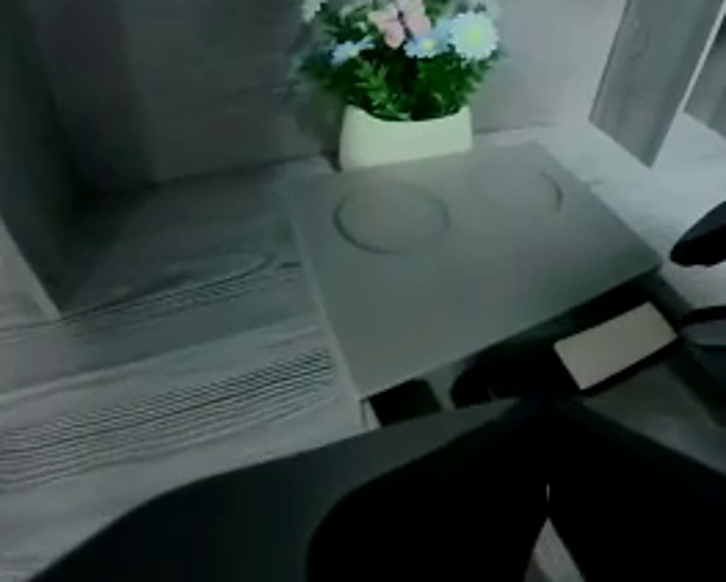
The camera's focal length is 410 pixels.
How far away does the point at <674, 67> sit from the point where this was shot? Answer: 33.1 cm
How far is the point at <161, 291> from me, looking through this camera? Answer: 33.2 cm
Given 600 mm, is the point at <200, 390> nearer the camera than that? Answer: yes
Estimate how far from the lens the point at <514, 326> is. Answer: 23.6 cm
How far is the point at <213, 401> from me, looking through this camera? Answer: 27.5 cm
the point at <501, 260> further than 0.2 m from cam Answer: yes
